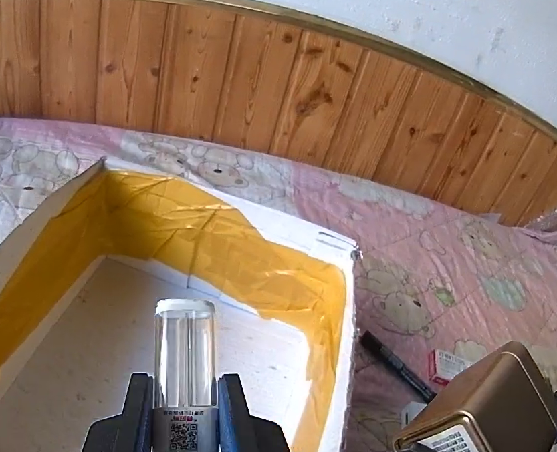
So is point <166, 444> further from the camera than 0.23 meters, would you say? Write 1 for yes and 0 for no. 0
